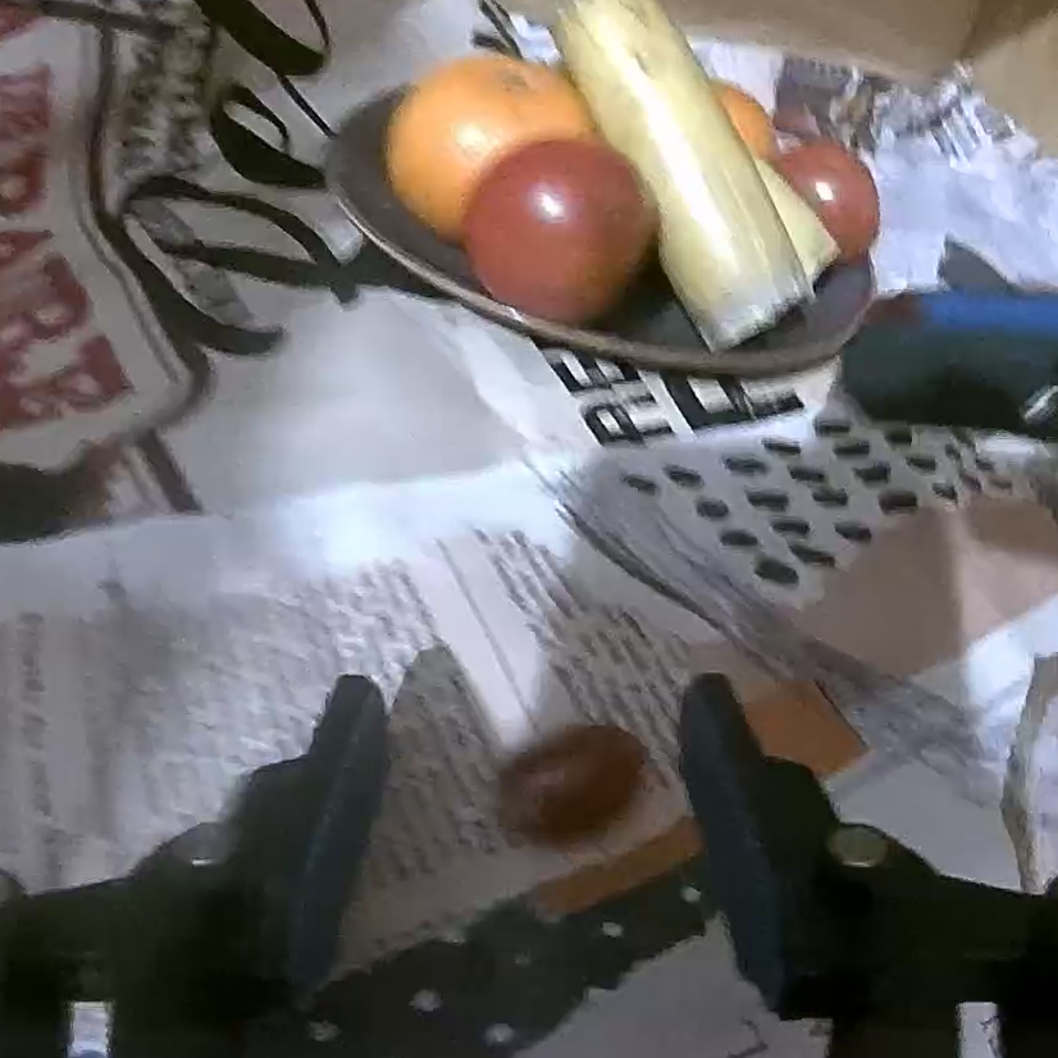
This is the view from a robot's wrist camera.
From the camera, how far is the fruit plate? 0.196 m
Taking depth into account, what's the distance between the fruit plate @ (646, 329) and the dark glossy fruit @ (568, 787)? 0.118 m
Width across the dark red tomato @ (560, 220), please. 0.042 m
